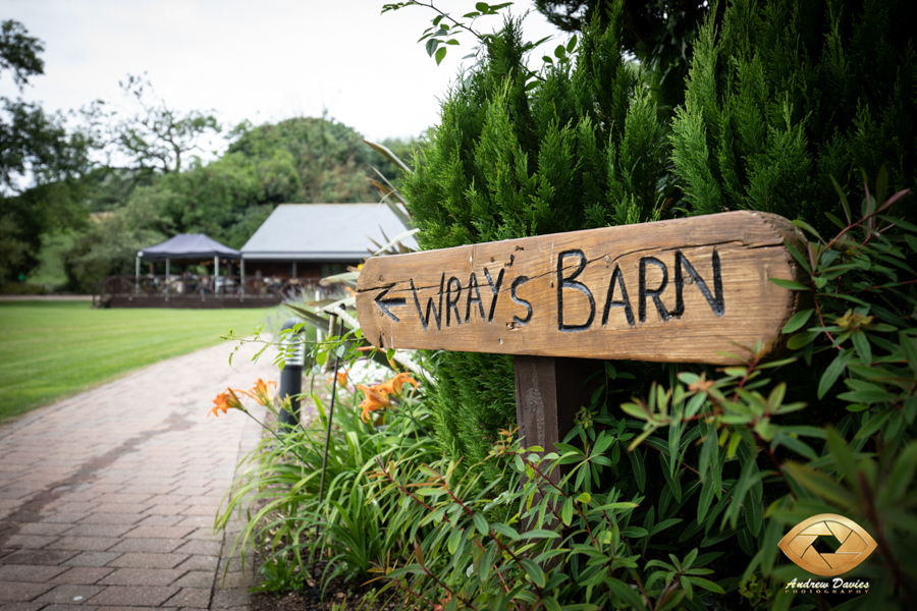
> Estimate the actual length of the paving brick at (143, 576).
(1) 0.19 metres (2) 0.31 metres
1
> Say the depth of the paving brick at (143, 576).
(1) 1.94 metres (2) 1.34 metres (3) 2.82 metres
2
